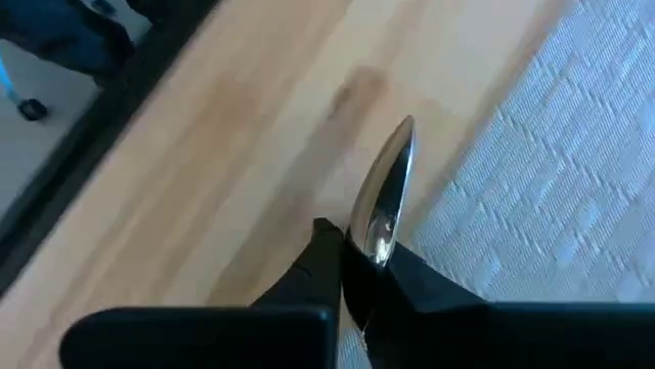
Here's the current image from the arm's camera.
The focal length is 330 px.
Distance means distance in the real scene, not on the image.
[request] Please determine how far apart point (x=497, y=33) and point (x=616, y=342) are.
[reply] 4.4 inches
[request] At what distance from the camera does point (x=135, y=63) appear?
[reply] 4.9 inches
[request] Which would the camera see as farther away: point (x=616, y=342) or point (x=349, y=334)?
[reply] point (x=349, y=334)
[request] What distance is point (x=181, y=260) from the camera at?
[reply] 4.4 inches
